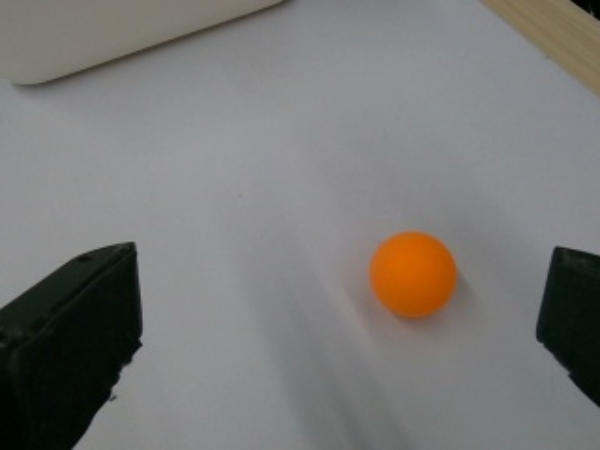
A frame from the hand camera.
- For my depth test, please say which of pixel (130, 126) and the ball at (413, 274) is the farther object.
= pixel (130, 126)
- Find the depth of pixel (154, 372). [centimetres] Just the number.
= 19.8
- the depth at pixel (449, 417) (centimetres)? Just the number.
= 18.0
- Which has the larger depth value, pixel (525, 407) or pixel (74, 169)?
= pixel (74, 169)
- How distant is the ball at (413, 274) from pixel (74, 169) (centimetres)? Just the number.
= 21.9
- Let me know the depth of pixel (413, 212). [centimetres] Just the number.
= 23.3
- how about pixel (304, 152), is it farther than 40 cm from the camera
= no
